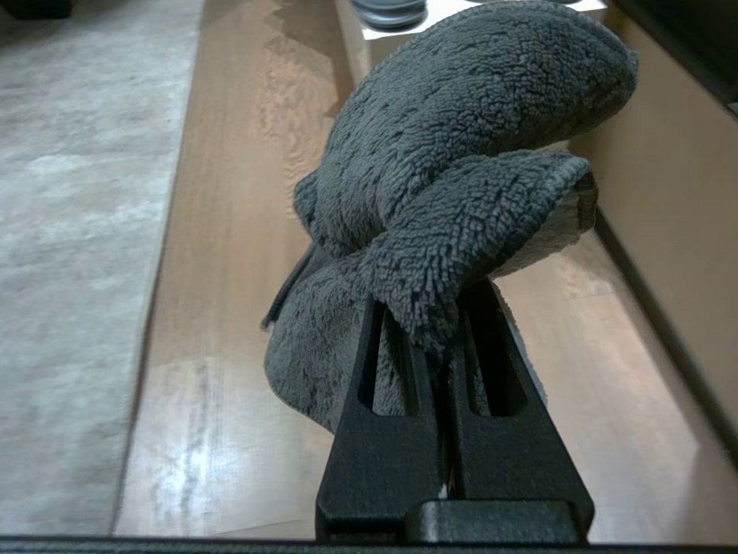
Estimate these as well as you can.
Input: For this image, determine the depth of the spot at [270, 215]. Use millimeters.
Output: Approx. 1093mm
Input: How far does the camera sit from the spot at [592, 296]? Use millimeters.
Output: Approx. 911mm
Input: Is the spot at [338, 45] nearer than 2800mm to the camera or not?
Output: Yes
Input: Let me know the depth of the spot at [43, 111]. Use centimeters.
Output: Approx. 140.5cm
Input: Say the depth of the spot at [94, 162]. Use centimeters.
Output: Approx. 124.5cm
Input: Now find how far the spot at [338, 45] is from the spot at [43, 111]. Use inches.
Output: Approx. 34.6in
